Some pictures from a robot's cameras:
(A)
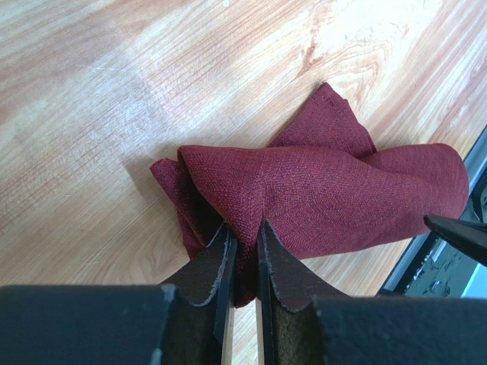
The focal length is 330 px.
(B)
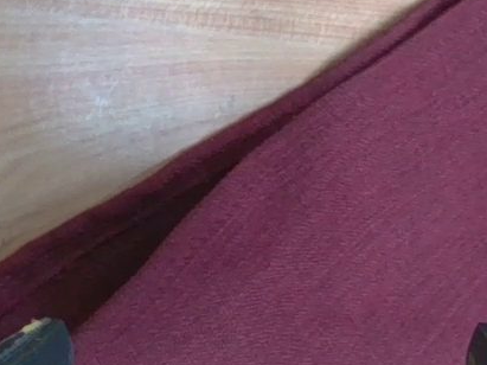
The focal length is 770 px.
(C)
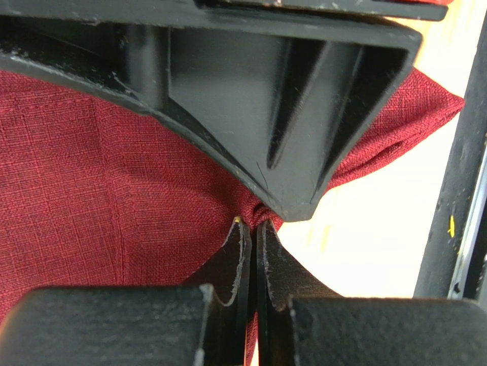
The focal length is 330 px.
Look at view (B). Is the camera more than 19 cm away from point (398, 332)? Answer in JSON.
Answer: {"value": true}
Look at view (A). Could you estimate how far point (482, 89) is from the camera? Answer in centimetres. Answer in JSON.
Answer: {"value_cm": 35.2}
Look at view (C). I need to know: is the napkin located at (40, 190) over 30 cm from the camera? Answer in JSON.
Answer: {"value": false}
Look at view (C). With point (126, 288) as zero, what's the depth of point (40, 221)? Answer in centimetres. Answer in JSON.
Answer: {"value_cm": 11.0}
